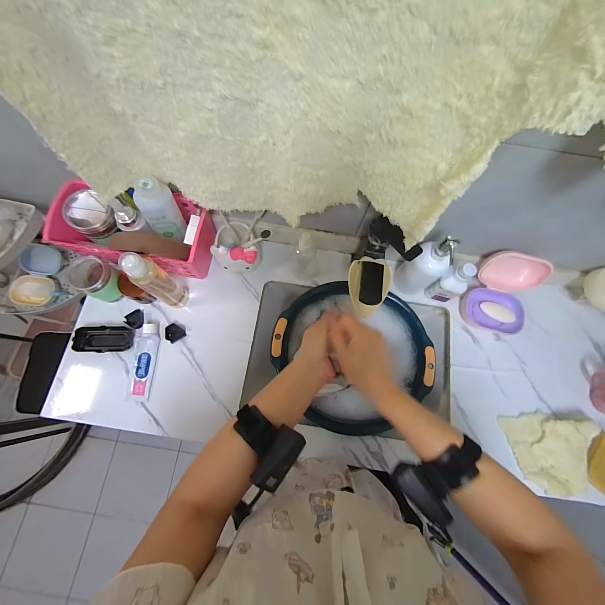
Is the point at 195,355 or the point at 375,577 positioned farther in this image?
the point at 195,355

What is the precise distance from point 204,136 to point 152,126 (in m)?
0.06

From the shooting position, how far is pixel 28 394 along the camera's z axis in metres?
0.97

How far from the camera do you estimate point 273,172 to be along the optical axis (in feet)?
1.32

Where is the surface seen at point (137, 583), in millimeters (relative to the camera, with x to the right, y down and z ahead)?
(-134, 228, 221)

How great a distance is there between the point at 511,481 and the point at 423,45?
1.470 feet

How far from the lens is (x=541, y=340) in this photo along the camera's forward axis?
620 mm

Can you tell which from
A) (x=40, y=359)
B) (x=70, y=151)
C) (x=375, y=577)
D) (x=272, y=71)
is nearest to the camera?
(x=375, y=577)

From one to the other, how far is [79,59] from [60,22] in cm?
3.7

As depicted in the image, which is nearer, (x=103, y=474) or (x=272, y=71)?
(x=272, y=71)

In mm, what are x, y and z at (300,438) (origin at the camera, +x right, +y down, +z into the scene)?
(-3, 161, 322)

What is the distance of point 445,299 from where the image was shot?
61.4 centimetres

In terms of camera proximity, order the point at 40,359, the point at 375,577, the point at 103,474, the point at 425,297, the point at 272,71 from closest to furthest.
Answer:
the point at 375,577, the point at 272,71, the point at 425,297, the point at 40,359, the point at 103,474

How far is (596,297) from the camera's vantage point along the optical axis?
584 millimetres

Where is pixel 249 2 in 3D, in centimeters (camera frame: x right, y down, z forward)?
(-4.4, -24.8, 22.5)

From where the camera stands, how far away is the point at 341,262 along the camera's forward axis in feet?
2.17

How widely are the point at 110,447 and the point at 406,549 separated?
5.182ft

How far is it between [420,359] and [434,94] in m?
0.48

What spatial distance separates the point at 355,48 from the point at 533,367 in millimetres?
703

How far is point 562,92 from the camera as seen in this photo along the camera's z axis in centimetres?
20.0

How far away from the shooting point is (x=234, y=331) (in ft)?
1.99

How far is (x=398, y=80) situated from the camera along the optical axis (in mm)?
265

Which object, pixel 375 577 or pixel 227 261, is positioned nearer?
pixel 375 577
